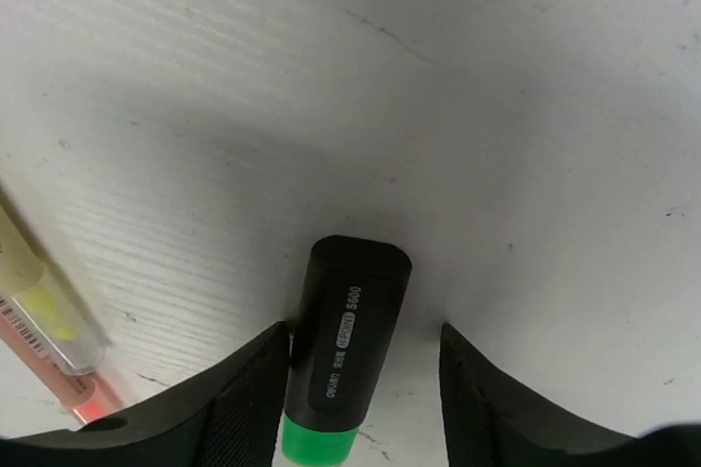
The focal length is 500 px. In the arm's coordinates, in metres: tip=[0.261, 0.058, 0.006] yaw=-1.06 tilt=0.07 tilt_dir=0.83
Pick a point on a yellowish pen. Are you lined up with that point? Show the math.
Yellowish pen: at (18, 273)
Where the gripper would land: (362, 333)
Error right in the image: about -0.084 m
Error up in the image: about 0.032 m
Image right, in the arm's axes = (cos(yaw), sin(yaw)) = (cos(-1.06), sin(-1.06)) = (0.489, -0.872)
Image up, in the arm's axes = (-sin(yaw), cos(yaw)) = (0.872, 0.489)
Move = error right * image right + error up * image up = -0.084 * (0.489, -0.872) + 0.032 * (0.872, 0.489) = (-0.013, 0.089) m
New position = tip + move = (0.261, 0.058) + (-0.013, 0.089) = (0.248, 0.147) m
Distance to move = sqrt((-0.013)^2 + 0.089^2) = 0.090 m
Lined up (within 0.02 m)? 0.090 >= 0.02, so no
